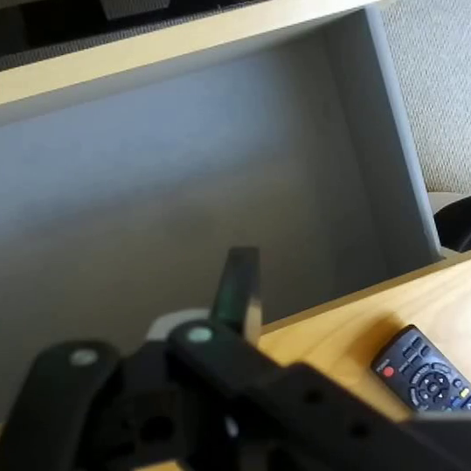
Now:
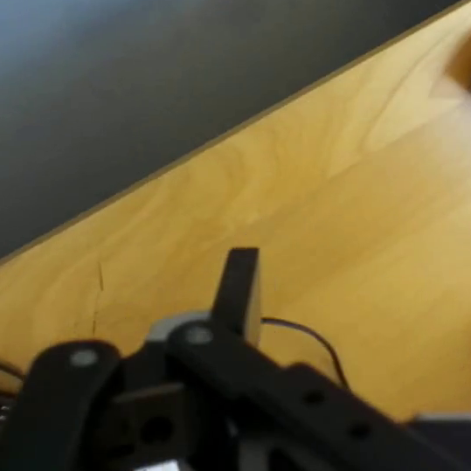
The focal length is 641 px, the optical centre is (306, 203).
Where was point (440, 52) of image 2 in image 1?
[346, 333]
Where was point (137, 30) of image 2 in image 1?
[87, 233]
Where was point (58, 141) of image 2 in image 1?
out of view
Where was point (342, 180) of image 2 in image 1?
hidden
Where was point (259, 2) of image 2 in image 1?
[208, 225]
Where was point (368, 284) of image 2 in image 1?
out of view
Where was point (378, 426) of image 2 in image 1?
on the gripper
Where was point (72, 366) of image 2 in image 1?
on the gripper
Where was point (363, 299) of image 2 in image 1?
out of view
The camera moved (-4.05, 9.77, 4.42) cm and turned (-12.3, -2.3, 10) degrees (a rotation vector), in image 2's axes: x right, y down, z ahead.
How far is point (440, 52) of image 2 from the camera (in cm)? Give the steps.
In image 1: (346, 333)
Lens distortion: small
With the camera's turn undone = (346, 333) rotated by (12.3, 2.3, -10) degrees = (381, 184)
Disparity in y = 184 − 52 = 132 px
Pixels from centre = 184 − 203 = -19 px
Depth = (focal length × move down − pixels from centre × move ahead) / disparity = (641 × 9.77 − (-19) × 4.42) / 132 = (6262.57 − (-83.98)) / 132 = 6346.55 / 132 = 48.1 cm
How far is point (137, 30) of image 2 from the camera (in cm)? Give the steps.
In image 1: (87, 233)
Lens distortion: small
With the camera's turn undone = (87, 233) rotated by (12.3, 2.3, -10) degrees = (110, 131)
Disparity in y = 131 − 30 = 101 px
Pixels from centre = 131 − 203 = -72 px
Depth = (focal length × move down − pixels from centre × move ahead) / disparity = (641 × 9.77 − (-72) × 4.42) / 101 = (6262.57 − (-318.24)) / 101 = 6580.81 / 101 = 65.2 cm
